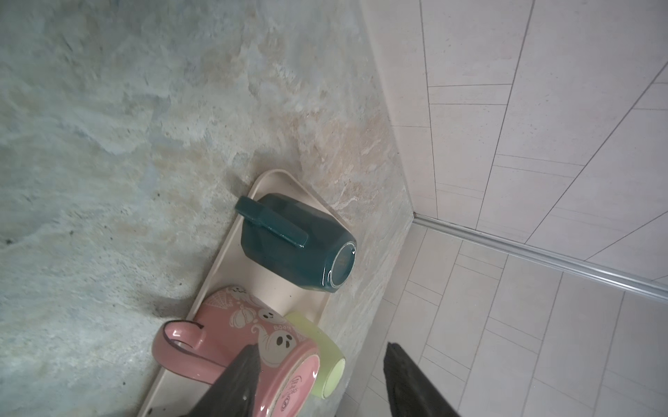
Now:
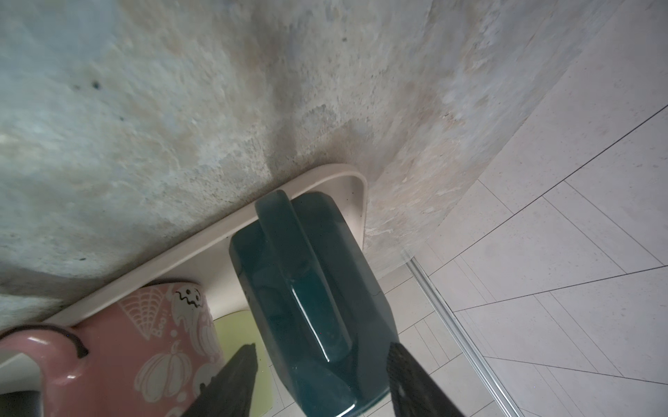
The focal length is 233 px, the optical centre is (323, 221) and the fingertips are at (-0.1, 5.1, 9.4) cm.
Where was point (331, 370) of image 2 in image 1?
[308, 253]
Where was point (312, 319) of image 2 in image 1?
[280, 232]
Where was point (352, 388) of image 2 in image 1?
[320, 251]
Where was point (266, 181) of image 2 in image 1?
[237, 202]
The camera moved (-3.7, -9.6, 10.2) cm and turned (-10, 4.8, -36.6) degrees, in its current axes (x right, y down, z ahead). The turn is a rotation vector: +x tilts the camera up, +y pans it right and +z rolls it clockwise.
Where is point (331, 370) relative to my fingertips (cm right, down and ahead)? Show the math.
Same point in image 1: (308, 253)
Lens distortion: small
Without the rotation = (308, 253) rotated by (10, -4.8, 36.6) degrees = (286, 194)
Shift in y = 194 − 370 = -176 px
Pixels from centre = 194 − 221 = -27 px
Depth = (focal length × move down − pixels from centre × move ahead) ÷ shift = (233 × (-9.6) − (-27) × 10.2) ÷ (-176) = (-2236.8 − (-275.4)) ÷ (-176) = -1961.4 ÷ (-176) = 11.1 cm
Right of the camera ≈ 0.4 cm
Down from the camera ≈ 6.6 cm
Offset = (right, down, depth) − fingertips = (0.4, 6.6, 11.1) − (-0.1, 5.1, 9.4) = (0.5, 1.5, 1.7) cm
Between the fingers? no
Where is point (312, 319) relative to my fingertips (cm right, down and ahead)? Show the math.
Same point in image 1: (280, 232)
Lens distortion: small
Without the rotation = (280, 232) rotated by (10, -4.8, 36.6) degrees = (275, 159)
Shift in y = 159 − 319 = -160 px
Pixels from centre = 159 − 221 = -62 px
Depth = (focal length × move down − pixels from centre × move ahead) ÷ shift = (233 × (-9.6) − (-62) × 10.2) ÷ (-160) = (-2236.8 − (-632.4)) ÷ (-160) = -1604.4 ÷ (-160) = 10.0 cm
Right of the camera ≈ -0.4 cm
Down from the camera ≈ 3.9 cm
Offset = (right, down, depth) − fingertips = (-0.4, 3.9, 10.0) − (-0.1, 5.1, 9.4) = (-0.3, -1.2, 0.6) cm
Between the fingers? maybe
